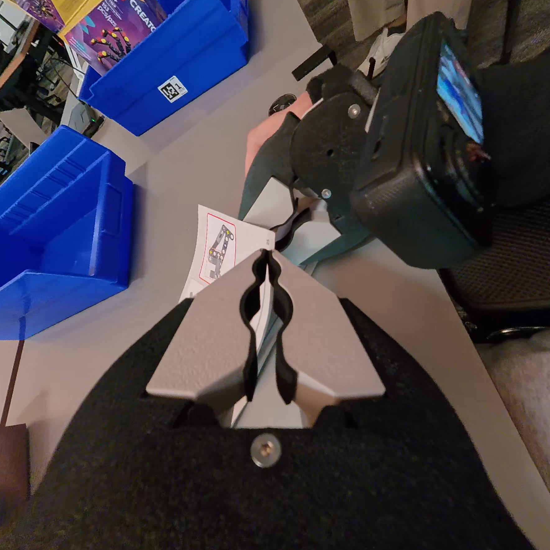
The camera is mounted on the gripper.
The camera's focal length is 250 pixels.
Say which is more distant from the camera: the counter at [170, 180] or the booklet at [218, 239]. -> counter
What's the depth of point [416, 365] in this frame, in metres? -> 0.072
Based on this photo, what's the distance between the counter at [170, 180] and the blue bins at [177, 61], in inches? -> 7.7
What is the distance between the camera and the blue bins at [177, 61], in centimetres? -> 38.2
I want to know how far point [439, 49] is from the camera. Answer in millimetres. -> 89
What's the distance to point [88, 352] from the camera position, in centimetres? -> 31.4
